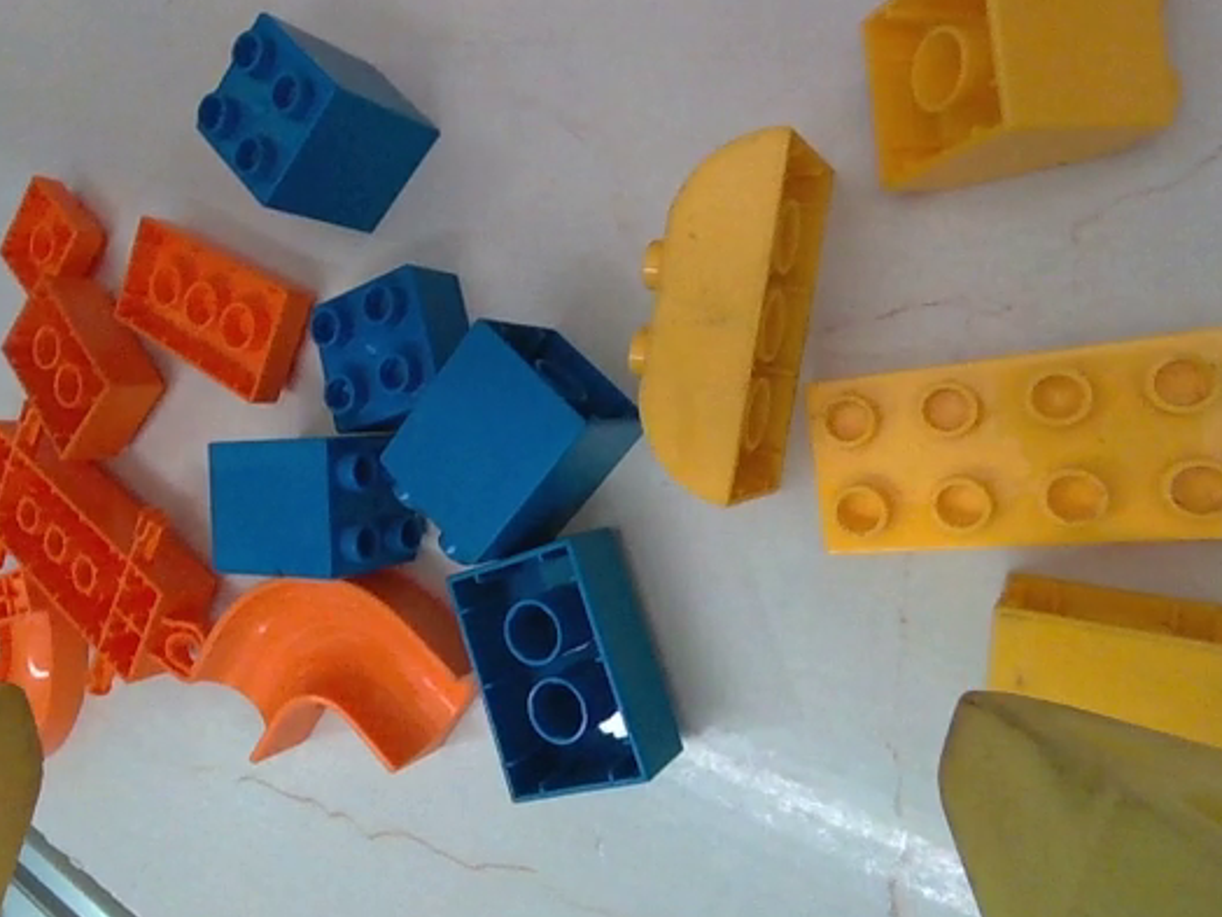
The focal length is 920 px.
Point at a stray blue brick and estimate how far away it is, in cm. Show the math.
Position in the image: (320, 136)
Edges: (223, 82), (404, 183)
Span in the image = sqrt((404 - 223)^2 + (183 - 82)^2) = 207 px
Physical span ≈ 4.7 cm
Depth = focal length * physical span / span in the image = 920 * 4.7 / 207 = 20.9 cm
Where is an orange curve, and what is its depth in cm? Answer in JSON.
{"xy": [367, 649], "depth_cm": 22.2}
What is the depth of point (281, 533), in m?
0.21
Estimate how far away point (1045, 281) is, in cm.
15.5
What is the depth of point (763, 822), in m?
0.18
